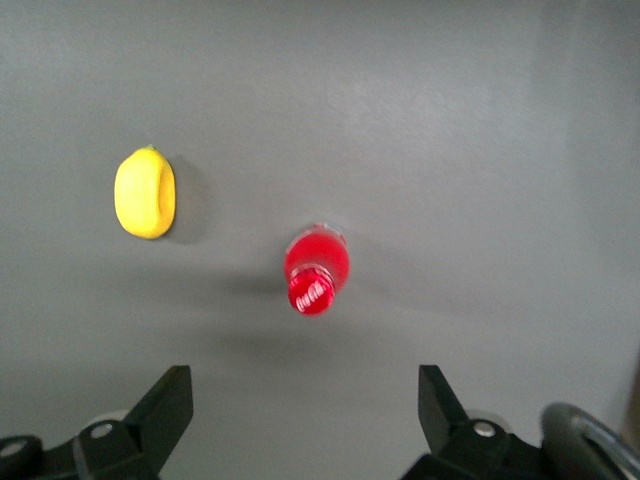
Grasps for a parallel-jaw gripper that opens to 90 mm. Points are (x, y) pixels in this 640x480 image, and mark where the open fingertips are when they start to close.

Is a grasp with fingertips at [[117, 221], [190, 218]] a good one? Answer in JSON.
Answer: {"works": true}

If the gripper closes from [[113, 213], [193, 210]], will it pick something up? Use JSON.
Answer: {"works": true}

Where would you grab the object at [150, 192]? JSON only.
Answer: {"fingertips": [[109, 185], [195, 199]]}

